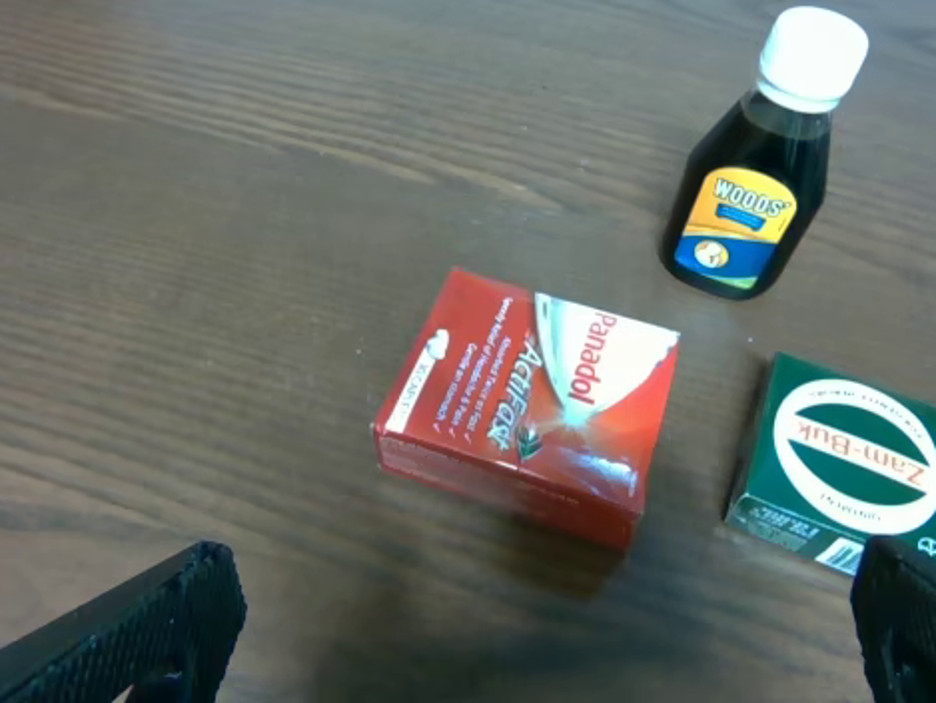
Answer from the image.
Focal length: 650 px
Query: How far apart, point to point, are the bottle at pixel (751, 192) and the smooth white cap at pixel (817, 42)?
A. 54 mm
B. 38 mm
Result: A
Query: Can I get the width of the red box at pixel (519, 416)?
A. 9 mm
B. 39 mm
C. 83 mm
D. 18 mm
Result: C
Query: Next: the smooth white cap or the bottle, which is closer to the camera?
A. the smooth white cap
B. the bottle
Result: A
